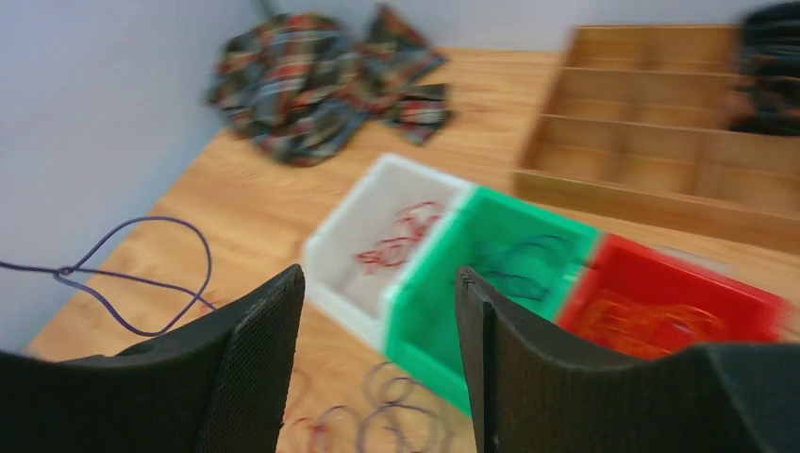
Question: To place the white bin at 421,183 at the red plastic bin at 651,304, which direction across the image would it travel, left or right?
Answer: Right

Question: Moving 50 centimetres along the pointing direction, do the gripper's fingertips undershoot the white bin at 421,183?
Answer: No

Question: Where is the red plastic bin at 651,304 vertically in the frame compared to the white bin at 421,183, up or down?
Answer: Down

